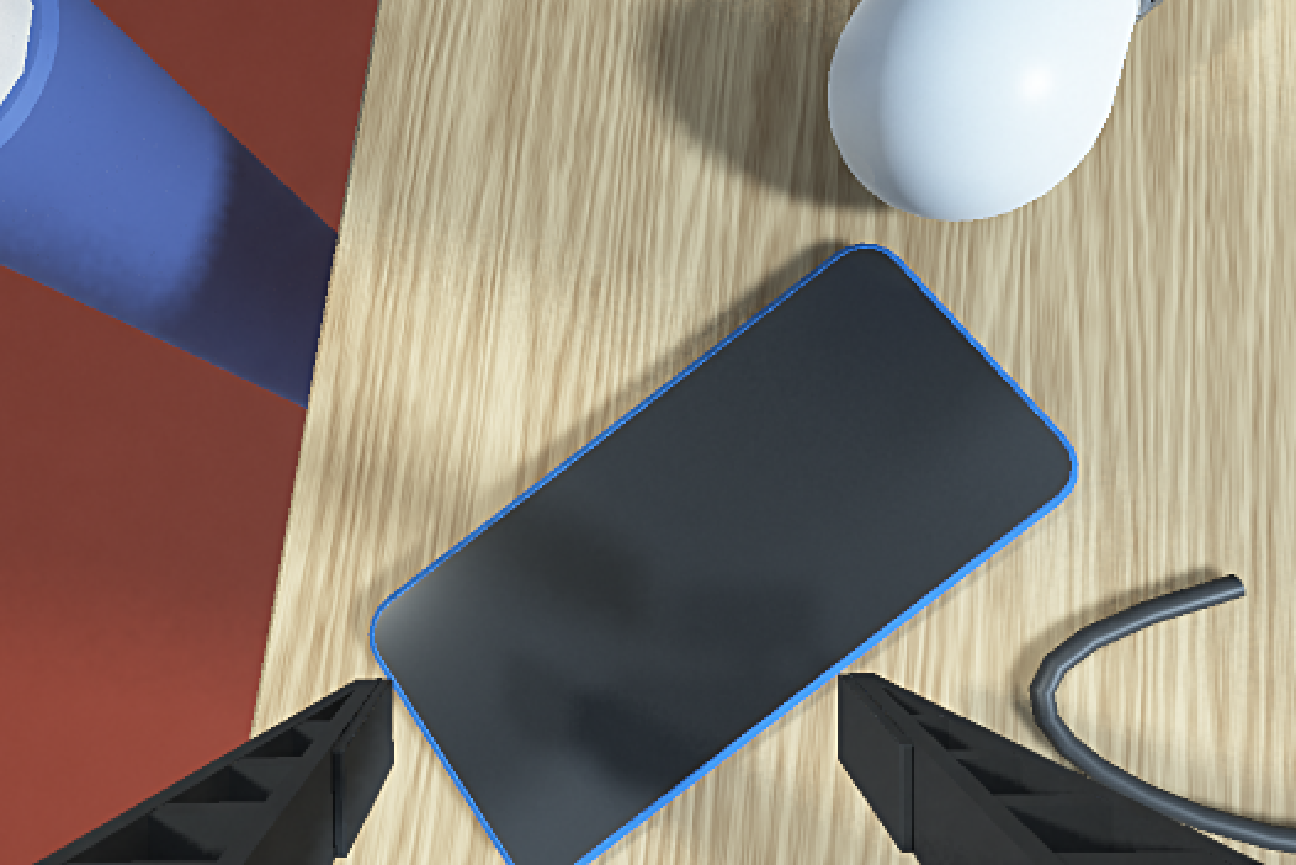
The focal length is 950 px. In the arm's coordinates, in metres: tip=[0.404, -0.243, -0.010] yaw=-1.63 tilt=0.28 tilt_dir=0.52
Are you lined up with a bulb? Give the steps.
Bulb: pixel (979, 85)
Spot straight below the gripper: (641, 696)
Offset right in the image ≈ 0.072 m
Offset up in the image ≈ 0.117 m
Image right, in the arm's axes = (cos(yaw), sin(yaw)) = (cos(-1.63), sin(-1.63)) = (-0.059, -0.998)
Image up, in the arm's axes = (-sin(yaw), cos(yaw)) = (0.998, -0.059)
Move = offset right * image right + offset up * image up = 0.072 * (-0.059, -0.998) + 0.117 * (0.998, -0.059) = (0.113, -0.079) m
Target = tip + move = (0.404, -0.243) + (0.113, -0.079) = (0.517, -0.322) m
Distance to move = sqrt(0.113^2 + (-0.079)^2) = 0.138 m
Lined up (within 0.02 m)? 0.138 >= 0.02, so no
